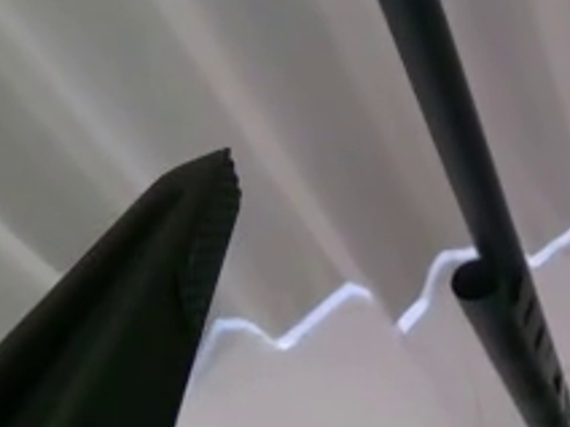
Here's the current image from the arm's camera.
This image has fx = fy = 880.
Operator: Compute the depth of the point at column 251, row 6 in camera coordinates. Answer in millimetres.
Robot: 1031
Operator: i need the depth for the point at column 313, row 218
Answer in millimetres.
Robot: 1281
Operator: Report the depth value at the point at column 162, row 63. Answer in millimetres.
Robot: 1096
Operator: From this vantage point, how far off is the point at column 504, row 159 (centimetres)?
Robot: 119.6
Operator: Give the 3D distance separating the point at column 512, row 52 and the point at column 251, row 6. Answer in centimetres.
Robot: 32.3
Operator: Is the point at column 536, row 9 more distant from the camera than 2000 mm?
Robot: No
